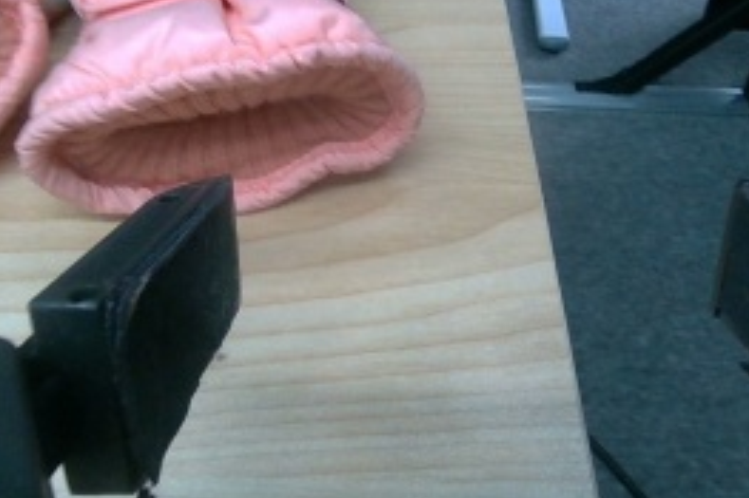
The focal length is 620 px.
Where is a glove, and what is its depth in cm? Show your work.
Location: (226, 78)
Opposite edges: (22, 126), (345, 6)
Size in the image = √((345 - 22)² + (126 - 6)²) = 345 px
Actual size ≈ 8.2 cm
Depth = focal length · actual size / size in the image = 620 · 8.2 / 345 = 14.7 cm
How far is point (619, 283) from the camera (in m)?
0.901
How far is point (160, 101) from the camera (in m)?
0.142
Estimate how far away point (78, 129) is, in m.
0.144
